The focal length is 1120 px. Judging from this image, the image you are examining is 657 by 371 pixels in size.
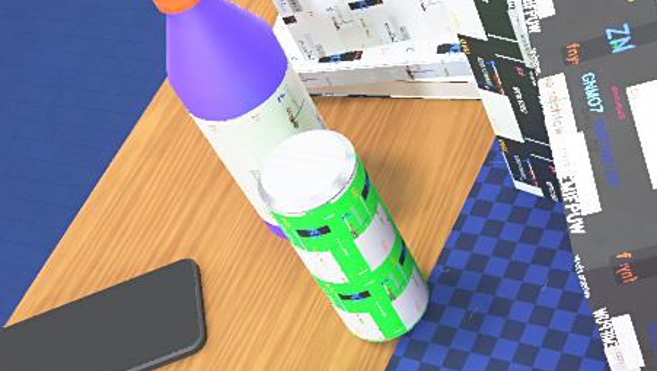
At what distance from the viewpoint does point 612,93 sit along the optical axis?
33.7cm

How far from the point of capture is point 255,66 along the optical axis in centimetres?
62.1

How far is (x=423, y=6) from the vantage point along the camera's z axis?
72.5 cm

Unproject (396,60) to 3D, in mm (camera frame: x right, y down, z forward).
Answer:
(45, -83, 741)

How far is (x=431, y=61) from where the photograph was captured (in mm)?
730

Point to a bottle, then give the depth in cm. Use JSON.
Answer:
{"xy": [230, 74], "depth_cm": 61.7}

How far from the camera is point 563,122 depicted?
33.7 centimetres

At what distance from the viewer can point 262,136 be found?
0.648 metres

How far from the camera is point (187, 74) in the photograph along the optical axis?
622 millimetres

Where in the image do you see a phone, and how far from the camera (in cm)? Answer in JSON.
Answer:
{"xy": [92, 344], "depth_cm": 71.9}

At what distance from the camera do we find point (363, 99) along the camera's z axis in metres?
0.781

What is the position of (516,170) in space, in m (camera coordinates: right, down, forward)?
(0.112, -0.009, 0.663)
